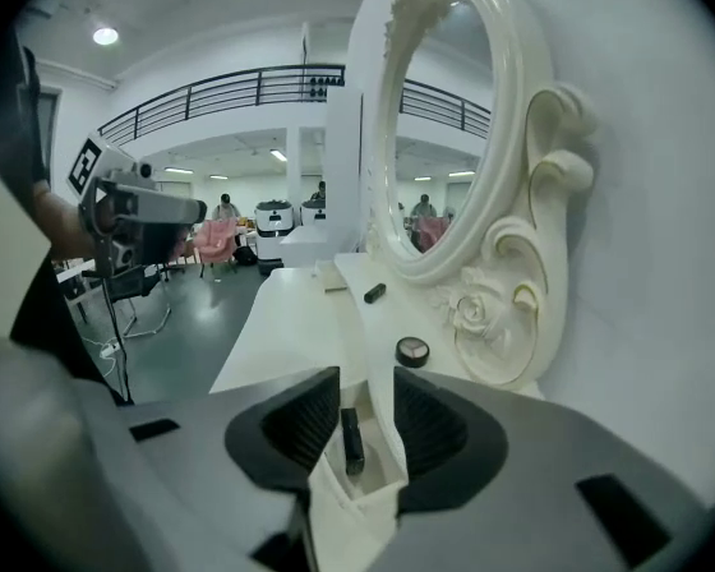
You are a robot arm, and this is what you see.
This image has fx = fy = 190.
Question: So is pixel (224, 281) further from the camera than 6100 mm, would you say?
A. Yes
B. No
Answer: B

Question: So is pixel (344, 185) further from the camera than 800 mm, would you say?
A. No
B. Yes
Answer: B

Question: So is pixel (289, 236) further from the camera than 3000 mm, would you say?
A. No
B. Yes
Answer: A

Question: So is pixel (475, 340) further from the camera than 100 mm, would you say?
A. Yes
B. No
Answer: A

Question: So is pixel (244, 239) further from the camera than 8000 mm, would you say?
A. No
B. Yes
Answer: A

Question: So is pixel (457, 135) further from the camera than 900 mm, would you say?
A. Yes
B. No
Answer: A

